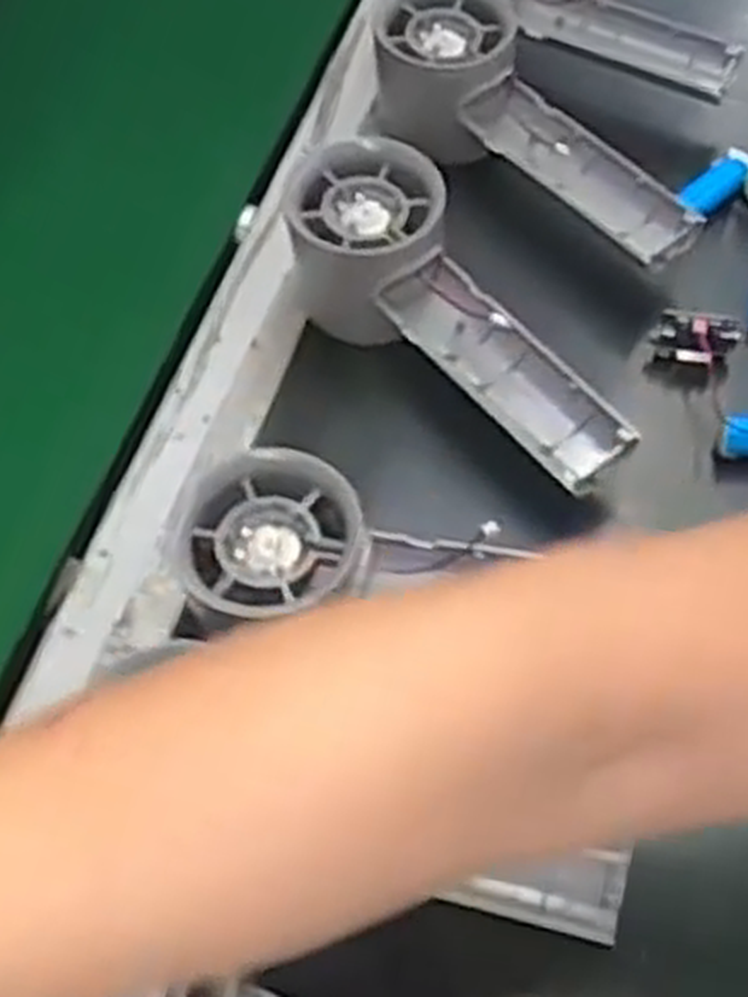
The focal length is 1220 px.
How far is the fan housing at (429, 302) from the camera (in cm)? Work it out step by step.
Opposite edges: (317, 147), (580, 494)
Actual span ≈ 15.8 cm
Apparent span = √((580 - 317)² + (494 - 147)²) = 435 px
Distance = focal length × actual span / apparent span = 1220 × 15.8 / 435 = 44.3 cm
